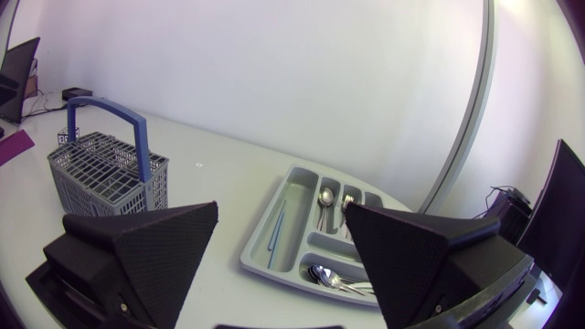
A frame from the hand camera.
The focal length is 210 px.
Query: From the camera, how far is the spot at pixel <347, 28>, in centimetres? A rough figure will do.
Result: 63 cm.
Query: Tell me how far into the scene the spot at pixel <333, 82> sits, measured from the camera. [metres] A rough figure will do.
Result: 0.71 m.
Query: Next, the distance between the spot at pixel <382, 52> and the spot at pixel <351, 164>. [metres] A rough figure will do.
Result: 0.46 m.
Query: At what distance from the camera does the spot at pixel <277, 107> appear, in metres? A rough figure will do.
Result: 0.76 m.
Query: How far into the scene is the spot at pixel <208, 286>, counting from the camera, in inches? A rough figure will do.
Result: 10 in.
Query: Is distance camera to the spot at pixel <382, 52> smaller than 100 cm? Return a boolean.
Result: True
